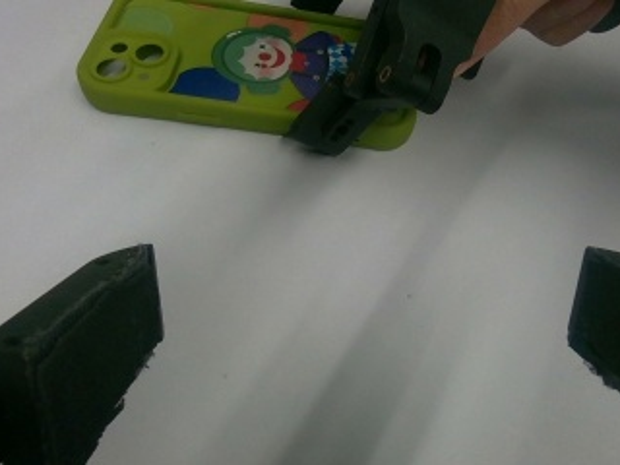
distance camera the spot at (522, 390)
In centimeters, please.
Approximately 14.9 cm.
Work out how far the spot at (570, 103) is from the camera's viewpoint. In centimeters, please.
Approximately 21.8 cm.
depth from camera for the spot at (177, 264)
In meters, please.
Approximately 0.161 m.
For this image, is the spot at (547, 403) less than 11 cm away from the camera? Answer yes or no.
No.
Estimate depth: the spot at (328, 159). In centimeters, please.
Approximately 18.9 cm.
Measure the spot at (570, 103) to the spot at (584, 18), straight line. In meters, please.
Approximately 0.063 m.
